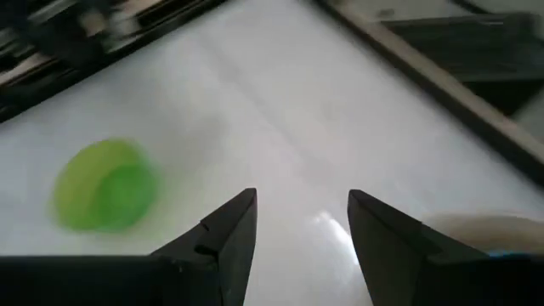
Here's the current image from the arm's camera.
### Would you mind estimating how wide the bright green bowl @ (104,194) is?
0.136 metres.

